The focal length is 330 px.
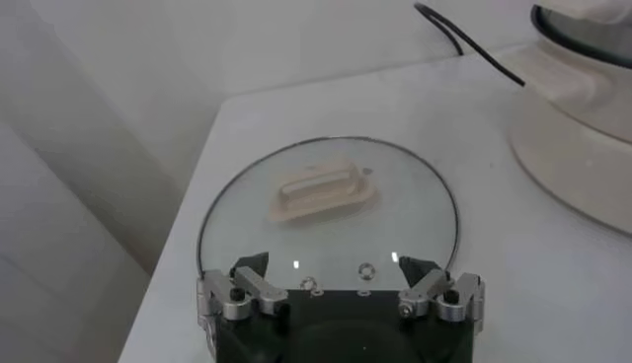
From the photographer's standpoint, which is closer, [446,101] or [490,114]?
[490,114]

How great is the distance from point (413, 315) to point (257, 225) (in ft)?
0.792

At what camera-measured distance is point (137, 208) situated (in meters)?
0.796

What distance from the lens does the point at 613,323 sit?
24.0 centimetres

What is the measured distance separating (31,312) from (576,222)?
73.1cm

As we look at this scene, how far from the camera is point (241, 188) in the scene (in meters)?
0.414

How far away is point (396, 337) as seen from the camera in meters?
0.134

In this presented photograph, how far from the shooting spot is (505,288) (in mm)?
273

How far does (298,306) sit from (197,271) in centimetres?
22.4

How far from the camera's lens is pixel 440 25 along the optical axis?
1.837 ft

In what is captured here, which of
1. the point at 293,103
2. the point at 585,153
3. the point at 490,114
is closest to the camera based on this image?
the point at 585,153

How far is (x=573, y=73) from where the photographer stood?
25.0 centimetres

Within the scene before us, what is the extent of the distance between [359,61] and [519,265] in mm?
440

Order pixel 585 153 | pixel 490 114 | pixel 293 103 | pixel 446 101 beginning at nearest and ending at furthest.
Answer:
pixel 585 153
pixel 490 114
pixel 446 101
pixel 293 103

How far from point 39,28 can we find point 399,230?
2.113 ft

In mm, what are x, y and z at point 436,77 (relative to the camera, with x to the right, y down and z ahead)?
(202, -179, 548)

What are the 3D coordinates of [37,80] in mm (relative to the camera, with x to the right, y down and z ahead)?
(-504, -184, 577)

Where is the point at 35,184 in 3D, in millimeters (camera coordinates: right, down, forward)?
(-469, 3, 534)

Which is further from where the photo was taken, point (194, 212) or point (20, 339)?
point (20, 339)

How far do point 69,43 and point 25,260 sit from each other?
36.0 centimetres

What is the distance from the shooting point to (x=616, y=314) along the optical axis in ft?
0.799

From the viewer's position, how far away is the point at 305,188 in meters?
0.322

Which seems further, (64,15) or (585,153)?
(64,15)
